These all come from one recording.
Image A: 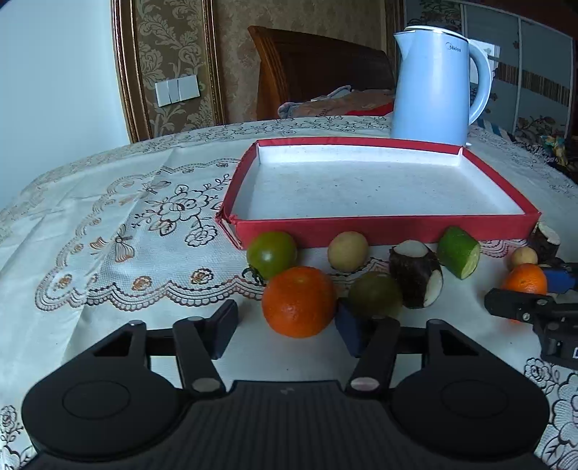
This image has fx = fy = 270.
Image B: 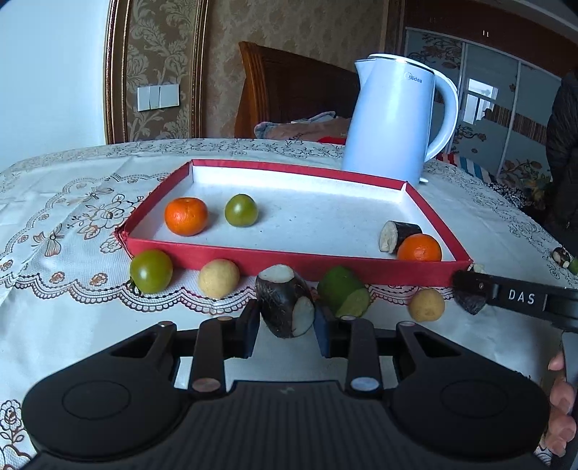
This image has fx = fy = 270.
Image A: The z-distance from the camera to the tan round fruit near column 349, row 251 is 0.179 m.
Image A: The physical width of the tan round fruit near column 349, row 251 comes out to 0.030 m.
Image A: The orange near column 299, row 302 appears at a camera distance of 0.136 m.
